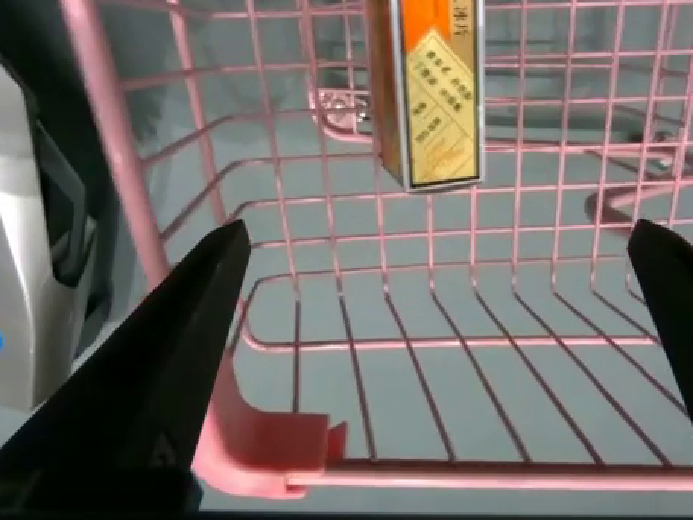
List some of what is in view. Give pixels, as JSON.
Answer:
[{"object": "pink wire cart", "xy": [522, 362]}]

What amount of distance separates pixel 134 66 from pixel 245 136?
180 millimetres

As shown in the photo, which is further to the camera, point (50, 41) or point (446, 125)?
point (50, 41)

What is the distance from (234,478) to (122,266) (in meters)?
0.831

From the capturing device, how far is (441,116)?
0.630ft

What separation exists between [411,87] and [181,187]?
73.5cm

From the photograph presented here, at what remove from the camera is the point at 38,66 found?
0.767 m

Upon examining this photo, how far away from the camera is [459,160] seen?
20.0 centimetres

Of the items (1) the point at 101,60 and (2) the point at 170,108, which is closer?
(1) the point at 101,60

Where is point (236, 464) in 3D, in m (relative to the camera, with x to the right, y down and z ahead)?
(-0.035, 0.067, 0.169)

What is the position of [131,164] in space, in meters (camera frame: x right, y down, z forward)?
(-0.054, -0.024, 0.135)

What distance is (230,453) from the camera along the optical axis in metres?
0.169

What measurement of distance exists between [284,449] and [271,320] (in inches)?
29.81

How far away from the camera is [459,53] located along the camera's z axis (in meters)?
0.184

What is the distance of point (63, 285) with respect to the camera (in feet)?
2.434

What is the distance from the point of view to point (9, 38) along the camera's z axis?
0.753 meters

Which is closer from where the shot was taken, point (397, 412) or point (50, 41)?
point (50, 41)

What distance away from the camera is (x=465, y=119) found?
194mm
